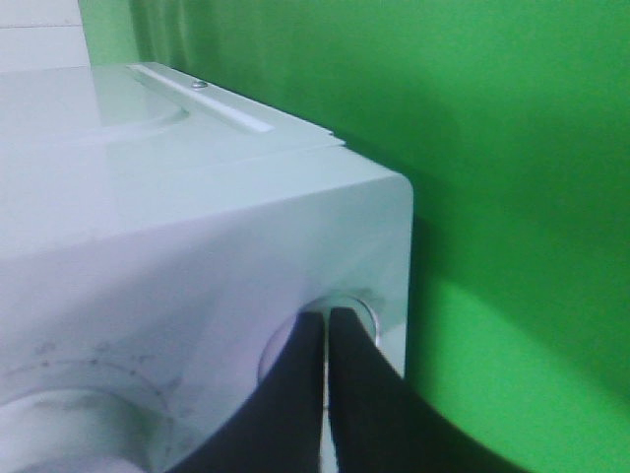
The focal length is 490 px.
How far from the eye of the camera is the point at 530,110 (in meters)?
0.110

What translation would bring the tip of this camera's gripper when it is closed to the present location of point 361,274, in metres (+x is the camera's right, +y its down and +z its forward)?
(0.011, -0.017, 0.003)

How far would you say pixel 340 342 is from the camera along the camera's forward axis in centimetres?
9.9

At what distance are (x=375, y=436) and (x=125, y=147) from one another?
0.109m

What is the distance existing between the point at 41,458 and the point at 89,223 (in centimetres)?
4.1

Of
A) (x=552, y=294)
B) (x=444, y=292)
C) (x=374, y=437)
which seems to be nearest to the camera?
(x=374, y=437)

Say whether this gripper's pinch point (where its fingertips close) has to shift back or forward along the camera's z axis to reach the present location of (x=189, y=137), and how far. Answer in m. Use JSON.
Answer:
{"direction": "forward", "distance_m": 0.033}

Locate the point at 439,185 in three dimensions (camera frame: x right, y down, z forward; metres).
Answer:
(0.034, -0.009, 0.137)

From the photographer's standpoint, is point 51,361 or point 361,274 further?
point 361,274

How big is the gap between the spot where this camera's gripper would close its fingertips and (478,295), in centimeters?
4.6

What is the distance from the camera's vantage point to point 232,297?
107 millimetres

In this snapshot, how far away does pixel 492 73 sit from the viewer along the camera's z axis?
118mm

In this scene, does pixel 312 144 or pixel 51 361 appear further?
pixel 312 144

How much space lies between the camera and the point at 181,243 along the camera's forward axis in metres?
0.098

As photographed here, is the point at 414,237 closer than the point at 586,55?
No

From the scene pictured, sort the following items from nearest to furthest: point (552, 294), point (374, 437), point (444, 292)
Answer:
point (374, 437), point (552, 294), point (444, 292)

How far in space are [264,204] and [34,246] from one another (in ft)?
0.142

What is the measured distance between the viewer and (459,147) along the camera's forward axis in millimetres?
129

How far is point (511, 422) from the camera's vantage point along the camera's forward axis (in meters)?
0.127

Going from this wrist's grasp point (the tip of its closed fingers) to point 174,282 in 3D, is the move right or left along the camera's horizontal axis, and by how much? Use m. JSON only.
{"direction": "left", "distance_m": 0.029}

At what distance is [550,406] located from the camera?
0.382 feet

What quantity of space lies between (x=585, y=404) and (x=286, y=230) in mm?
75

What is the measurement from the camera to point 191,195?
0.358 ft

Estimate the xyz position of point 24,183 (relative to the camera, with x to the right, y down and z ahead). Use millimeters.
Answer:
(-67, -8, 114)

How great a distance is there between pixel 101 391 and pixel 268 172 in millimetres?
61

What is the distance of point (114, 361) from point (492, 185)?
9.4 centimetres

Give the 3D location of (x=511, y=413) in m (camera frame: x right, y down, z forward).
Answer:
(0.050, 0.050, 0.127)
